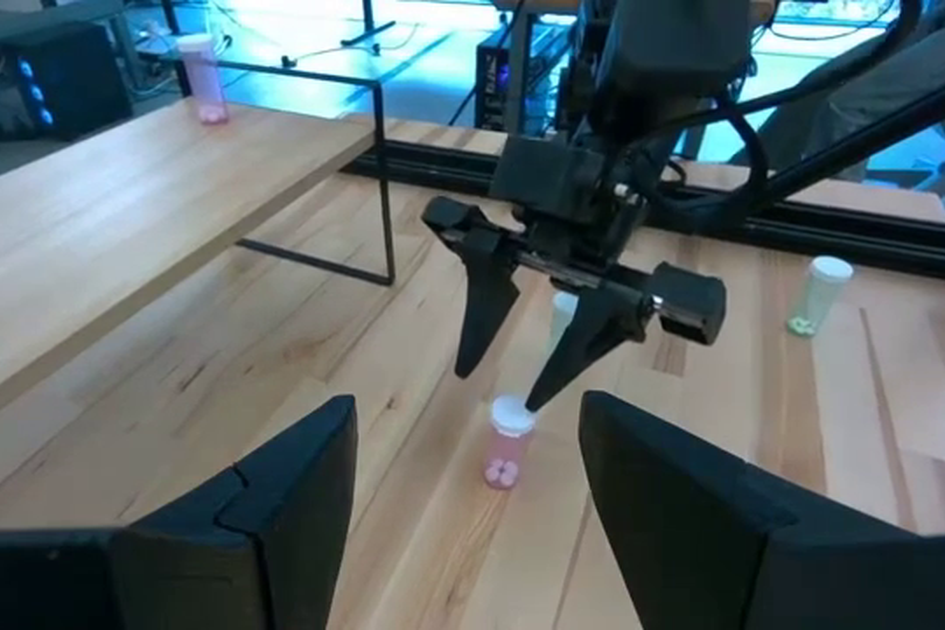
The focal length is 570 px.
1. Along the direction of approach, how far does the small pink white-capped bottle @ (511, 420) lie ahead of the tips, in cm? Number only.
18.3
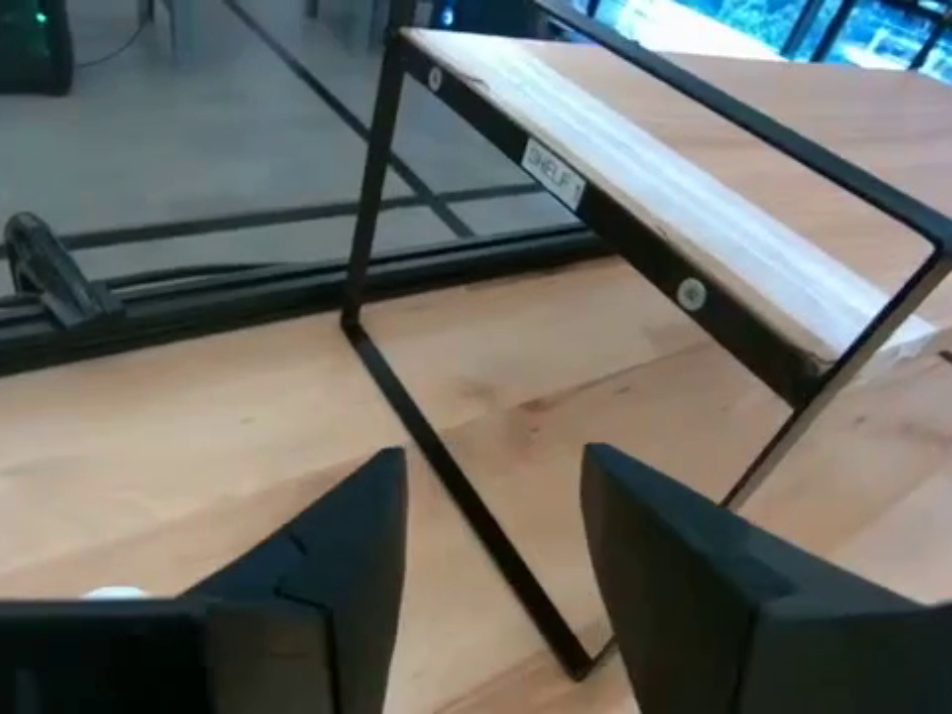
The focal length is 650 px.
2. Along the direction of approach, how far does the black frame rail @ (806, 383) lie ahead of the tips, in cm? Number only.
3.0
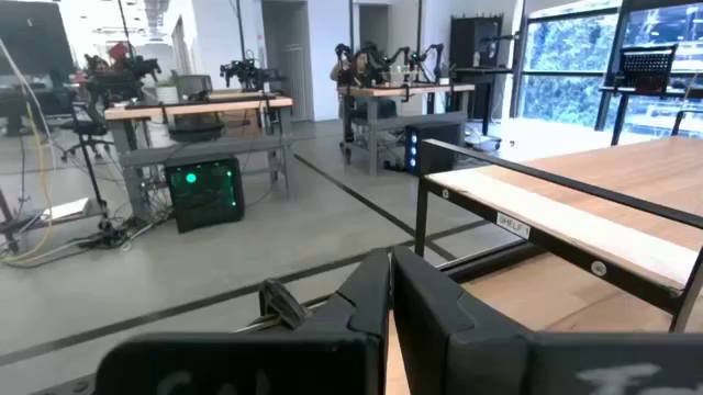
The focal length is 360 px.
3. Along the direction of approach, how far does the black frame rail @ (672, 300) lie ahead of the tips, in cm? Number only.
3.8
